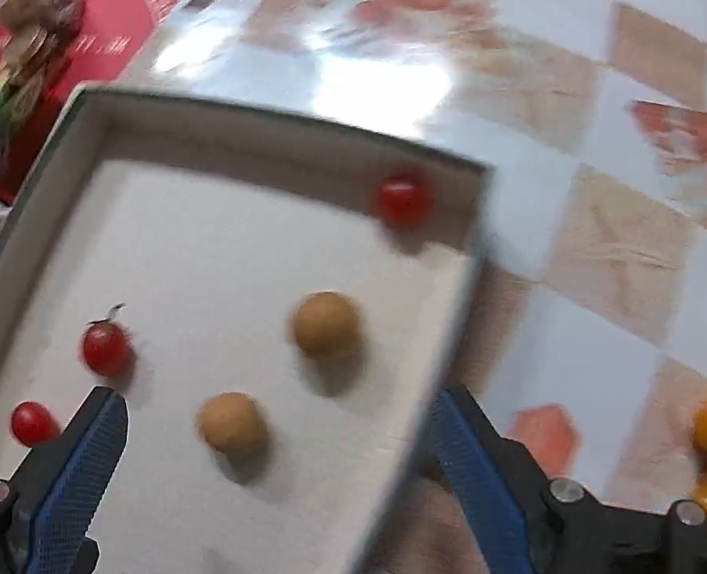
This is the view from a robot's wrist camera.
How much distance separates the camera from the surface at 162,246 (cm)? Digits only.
21.0
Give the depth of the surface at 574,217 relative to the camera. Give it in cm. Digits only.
19.1
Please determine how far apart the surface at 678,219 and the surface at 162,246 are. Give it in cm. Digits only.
24.1
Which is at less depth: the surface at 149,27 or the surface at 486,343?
surface at 486,343
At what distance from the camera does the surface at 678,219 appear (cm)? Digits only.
18.3
